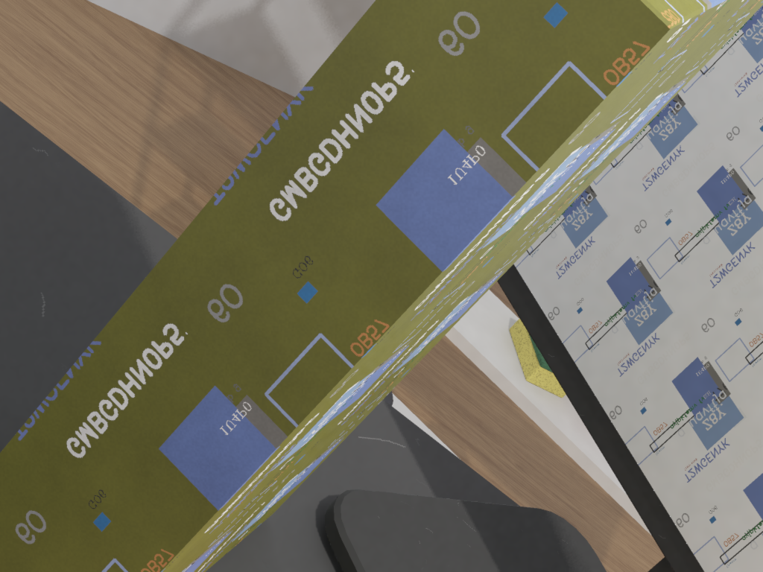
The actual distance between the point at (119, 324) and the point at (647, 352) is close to 30.6 cm.
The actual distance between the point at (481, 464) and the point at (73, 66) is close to 93.0 cm.
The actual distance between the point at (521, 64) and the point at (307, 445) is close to 17.2 cm.
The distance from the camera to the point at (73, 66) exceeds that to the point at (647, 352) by 215.6 cm.
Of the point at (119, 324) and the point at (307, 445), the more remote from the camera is the point at (307, 445).
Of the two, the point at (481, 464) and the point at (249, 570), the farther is the point at (481, 464).
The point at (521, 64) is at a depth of 38.9 cm.
